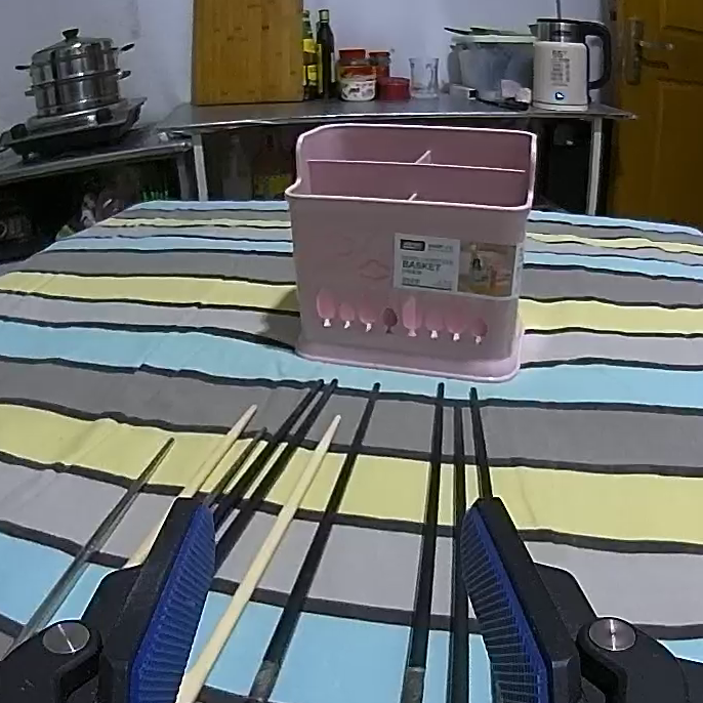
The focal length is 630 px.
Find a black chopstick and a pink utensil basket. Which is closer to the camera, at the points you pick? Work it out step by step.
Black chopstick: pixel (254, 702), depth ≈ 20.2 cm
Pink utensil basket: pixel (408, 221), depth ≈ 35.1 cm
Comparison: 20.2 < 35.1
Closer to the camera: black chopstick
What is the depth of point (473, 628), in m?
0.225
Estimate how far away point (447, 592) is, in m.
0.243
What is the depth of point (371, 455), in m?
0.323
